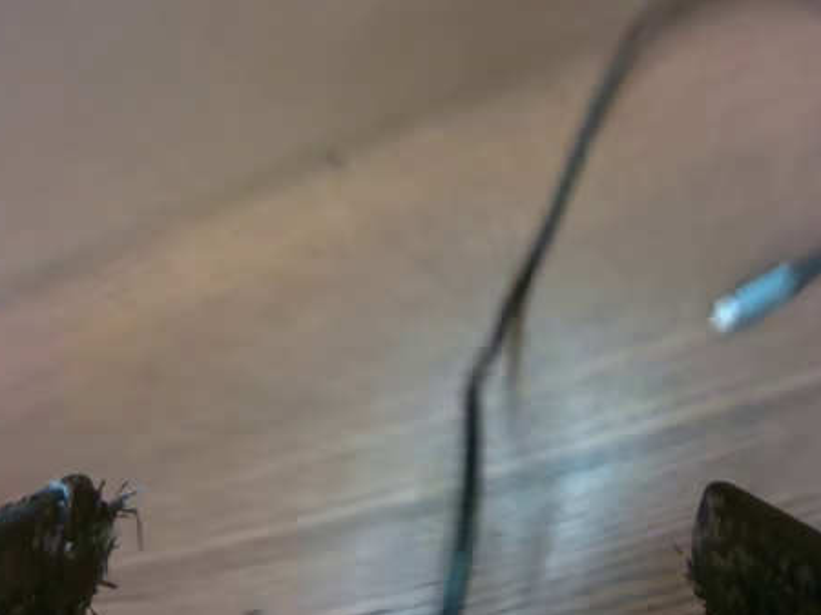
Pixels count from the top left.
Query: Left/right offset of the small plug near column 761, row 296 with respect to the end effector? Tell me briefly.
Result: About 0.124 m to the right.
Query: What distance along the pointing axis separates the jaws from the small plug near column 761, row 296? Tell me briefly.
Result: 0.119 m.
